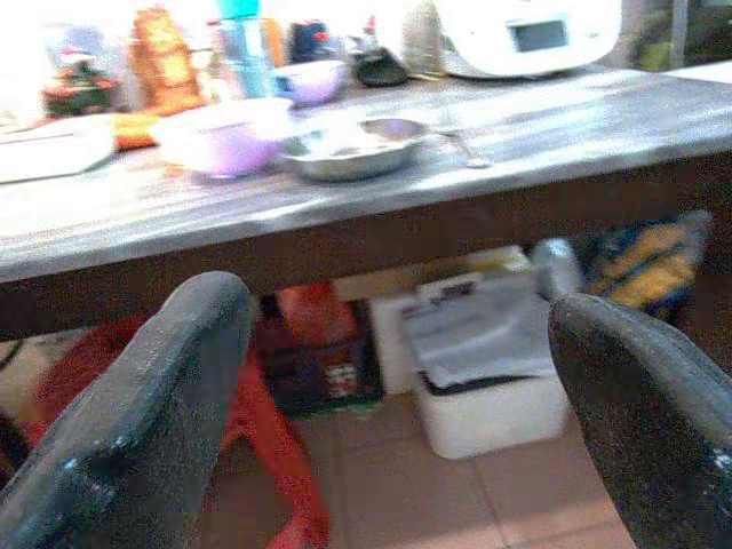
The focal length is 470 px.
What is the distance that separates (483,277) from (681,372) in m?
1.020

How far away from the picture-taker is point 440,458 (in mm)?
1011

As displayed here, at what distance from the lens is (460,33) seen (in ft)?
2.534

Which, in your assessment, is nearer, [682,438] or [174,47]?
[682,438]

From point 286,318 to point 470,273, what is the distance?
42.6 cm

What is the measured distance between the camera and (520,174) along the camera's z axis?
418 mm

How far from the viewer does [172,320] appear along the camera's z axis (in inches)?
2.98

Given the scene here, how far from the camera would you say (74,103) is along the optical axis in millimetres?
794

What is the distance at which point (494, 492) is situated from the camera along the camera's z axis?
0.926 meters

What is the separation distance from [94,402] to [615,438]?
80mm

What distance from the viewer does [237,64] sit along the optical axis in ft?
2.092

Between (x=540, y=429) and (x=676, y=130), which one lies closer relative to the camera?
(x=676, y=130)

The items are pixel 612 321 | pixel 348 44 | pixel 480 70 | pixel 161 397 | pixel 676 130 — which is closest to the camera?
pixel 161 397

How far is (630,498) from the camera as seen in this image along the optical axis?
7.4 cm

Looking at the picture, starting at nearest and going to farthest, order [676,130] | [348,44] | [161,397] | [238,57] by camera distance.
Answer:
[161,397] → [676,130] → [238,57] → [348,44]

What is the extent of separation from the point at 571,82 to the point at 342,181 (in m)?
0.493

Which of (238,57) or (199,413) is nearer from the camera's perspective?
(199,413)

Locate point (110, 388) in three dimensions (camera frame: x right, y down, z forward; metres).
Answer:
(-0.035, 0.015, 0.062)

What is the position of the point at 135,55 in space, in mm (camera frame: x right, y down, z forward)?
(-431, -404, 855)

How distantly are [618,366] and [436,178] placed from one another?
367 millimetres

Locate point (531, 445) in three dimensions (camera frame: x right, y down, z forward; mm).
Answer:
(350, 369, 1008)

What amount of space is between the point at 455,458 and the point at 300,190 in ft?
2.533

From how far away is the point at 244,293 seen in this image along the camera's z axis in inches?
3.77
